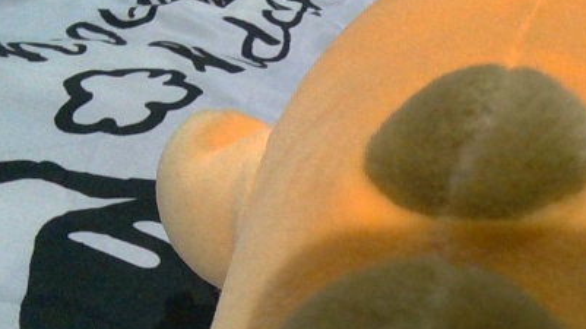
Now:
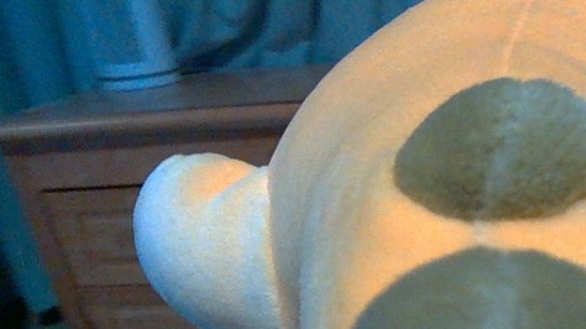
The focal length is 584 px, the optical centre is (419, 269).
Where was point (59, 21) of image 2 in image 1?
out of view
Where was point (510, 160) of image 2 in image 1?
moved
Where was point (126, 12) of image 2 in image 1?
out of view
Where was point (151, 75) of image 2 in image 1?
out of view
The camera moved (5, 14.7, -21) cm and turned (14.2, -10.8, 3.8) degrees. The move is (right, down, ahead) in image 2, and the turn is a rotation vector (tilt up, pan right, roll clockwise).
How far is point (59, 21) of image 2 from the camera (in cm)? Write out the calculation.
Same point in image 1: out of view, so can't triangulate
Depth ≈ 100.8 cm
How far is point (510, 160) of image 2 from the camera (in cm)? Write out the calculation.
Same point in image 1: it moved, so can't triangulate
Depth ≈ 6.5 cm
